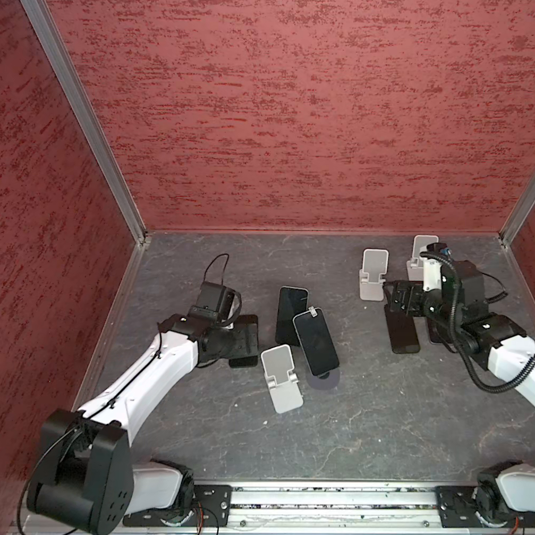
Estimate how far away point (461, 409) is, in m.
0.885
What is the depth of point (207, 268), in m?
1.148
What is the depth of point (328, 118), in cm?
94.6
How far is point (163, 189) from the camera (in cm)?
113.4
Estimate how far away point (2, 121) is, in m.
0.705
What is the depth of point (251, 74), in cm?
86.8
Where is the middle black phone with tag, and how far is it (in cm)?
(402, 330), 101.4 cm
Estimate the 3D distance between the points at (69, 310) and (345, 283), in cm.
70.4
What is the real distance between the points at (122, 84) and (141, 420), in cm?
77.9
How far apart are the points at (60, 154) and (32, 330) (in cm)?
39.4
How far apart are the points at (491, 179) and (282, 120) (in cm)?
62.0
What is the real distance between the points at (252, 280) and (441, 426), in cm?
62.0
